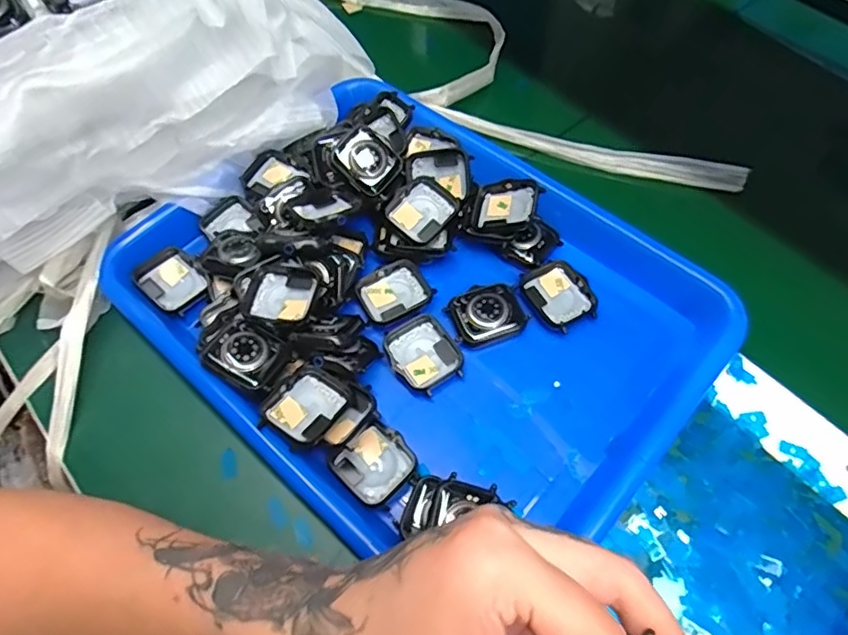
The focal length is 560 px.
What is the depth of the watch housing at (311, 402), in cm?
30.8
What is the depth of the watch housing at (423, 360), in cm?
34.0
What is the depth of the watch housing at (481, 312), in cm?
34.8
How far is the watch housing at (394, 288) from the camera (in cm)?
35.8
